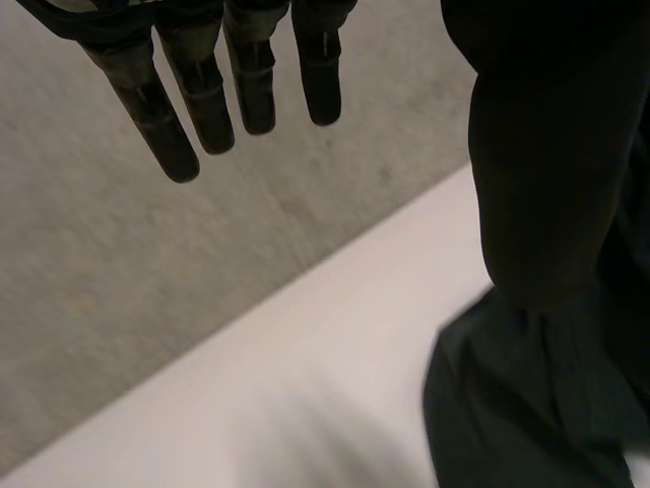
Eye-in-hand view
From this vantage point, how far off is the point at (63, 99)?
Answer: 50.5 cm
depth from camera for the point at (70, 321)
Answer: 53.3 cm
Please give distance of the point at (70, 321) from the point at (144, 253).
Answer: 13.0 cm
From this vantage point, how far off is the point at (180, 263)?
Answer: 58.7 cm
distance camera the point at (127, 313)
Answer: 56.3 cm
